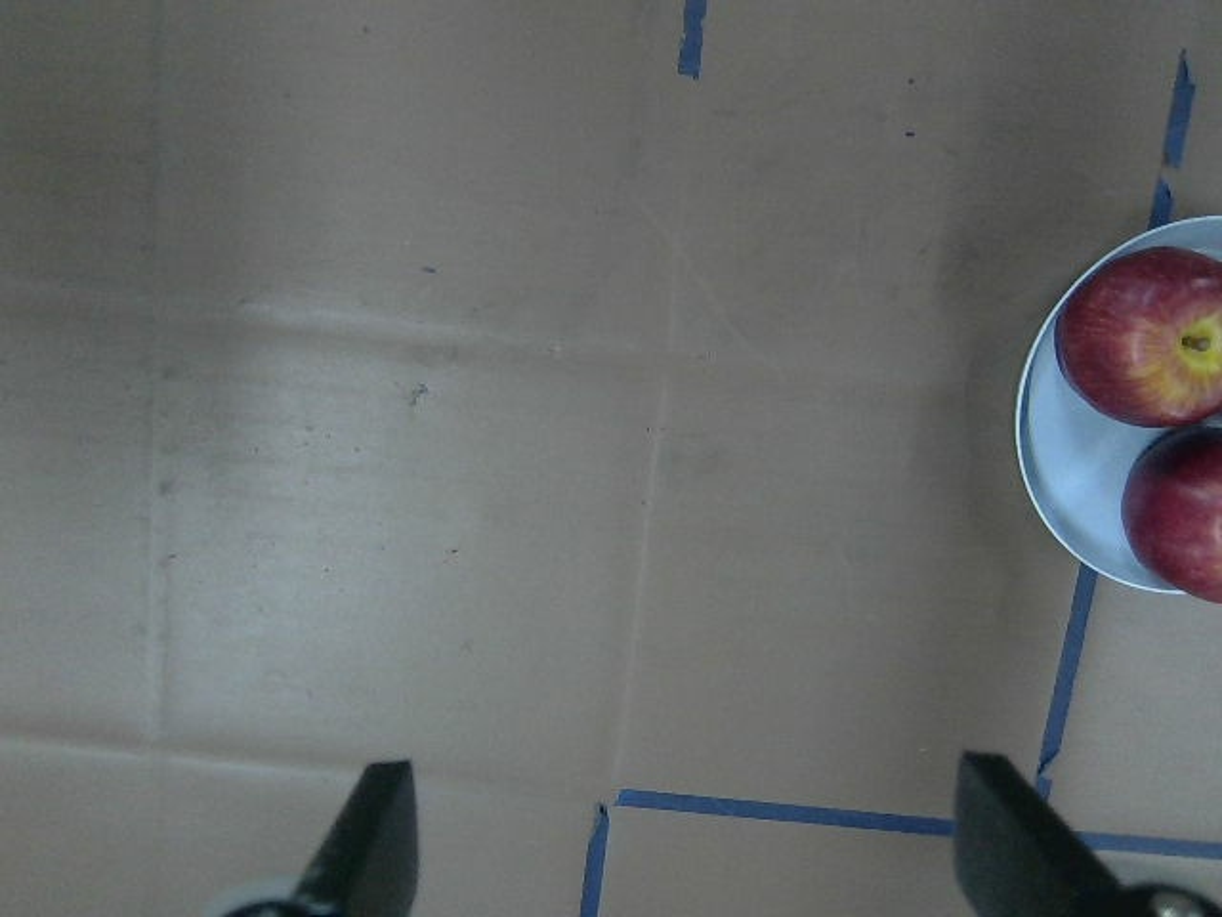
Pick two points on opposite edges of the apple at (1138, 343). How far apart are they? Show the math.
Physical size: about 7.6 cm
Edges: (1138, 251), (1138, 425)
Size in the image = 425 - 251 = 174 px
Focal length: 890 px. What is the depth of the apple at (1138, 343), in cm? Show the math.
Distance = focal length * physical size / size in the image = 890 * 7.6 / 174 = 38.9 cm
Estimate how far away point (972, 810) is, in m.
0.138
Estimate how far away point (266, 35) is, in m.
0.416
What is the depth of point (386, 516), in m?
0.454
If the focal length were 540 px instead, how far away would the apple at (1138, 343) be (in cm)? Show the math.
Distance = focal length * physical size / size in the image = 540 * 7.6 / 174 = 23.6 cm
